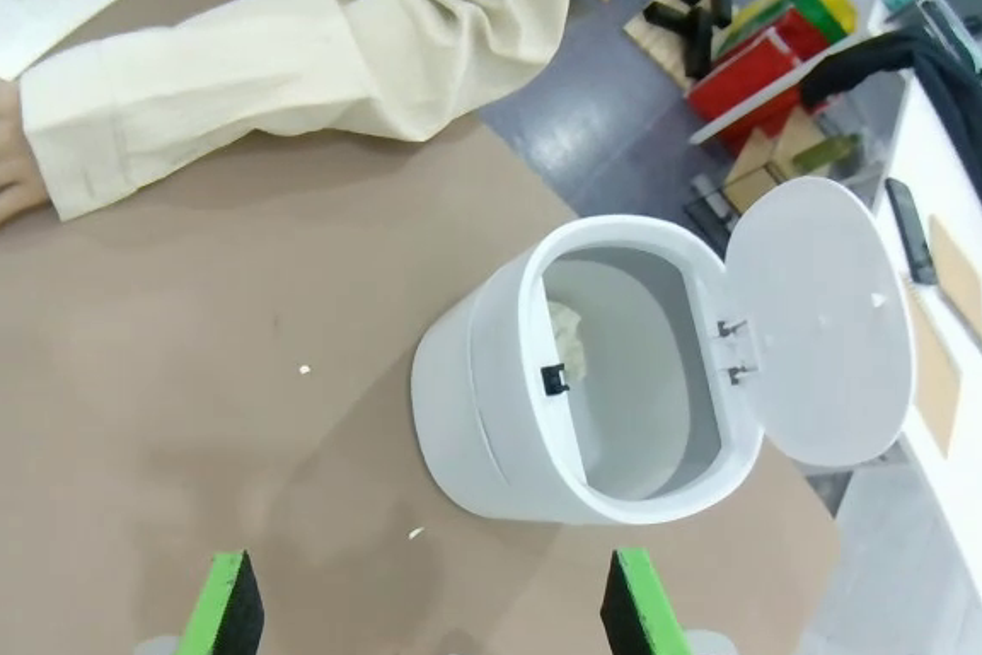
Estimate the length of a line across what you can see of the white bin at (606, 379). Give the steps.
Real size ≈ 13.3 cm
Edges: (634, 218), (688, 515)
Apparent size = √((688 − 634)² + (515 − 218)²) = 302 px
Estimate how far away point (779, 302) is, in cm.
24.4
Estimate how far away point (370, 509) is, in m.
0.331
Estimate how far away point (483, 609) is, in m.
0.351
